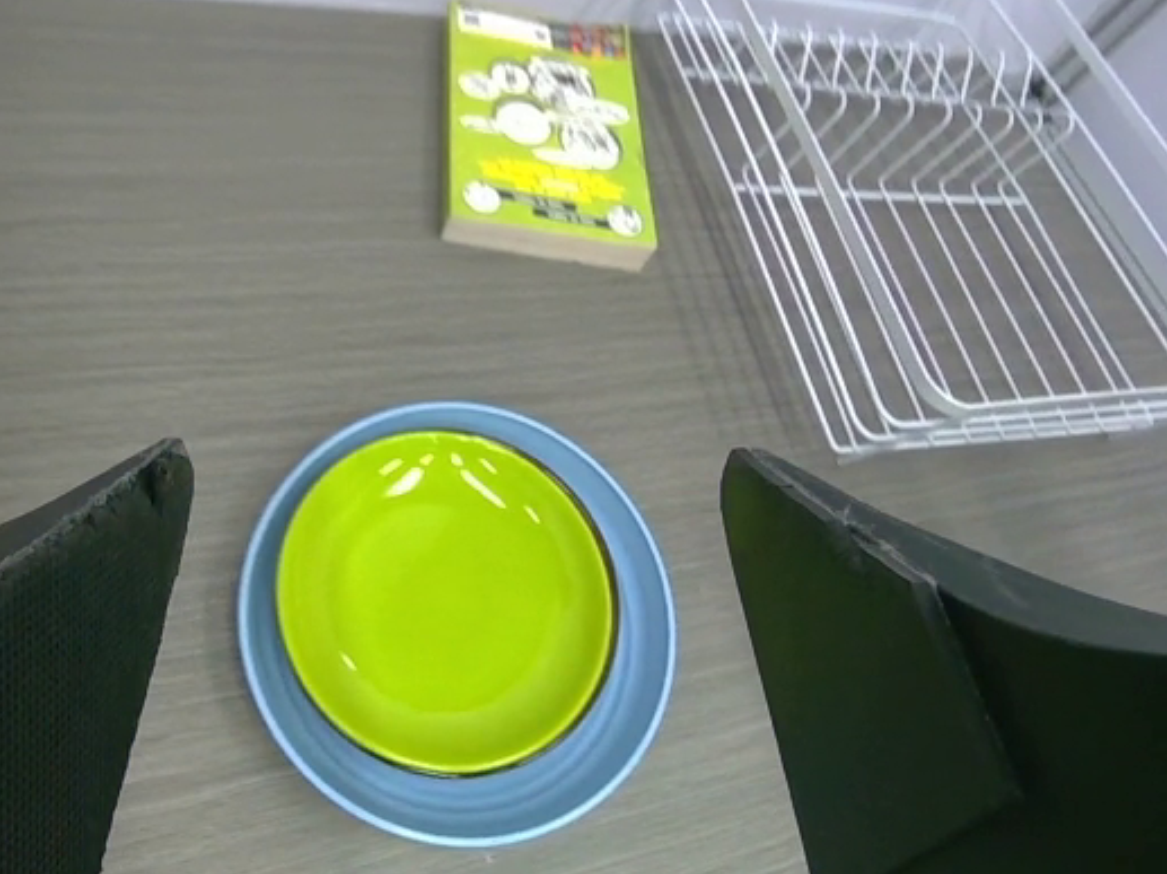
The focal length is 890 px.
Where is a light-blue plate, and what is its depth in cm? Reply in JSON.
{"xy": [439, 818], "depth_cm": 35.2}
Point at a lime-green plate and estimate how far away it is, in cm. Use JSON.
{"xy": [445, 599], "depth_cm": 40.1}
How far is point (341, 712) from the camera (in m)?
0.357
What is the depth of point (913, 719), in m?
0.089
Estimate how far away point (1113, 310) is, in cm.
67.8
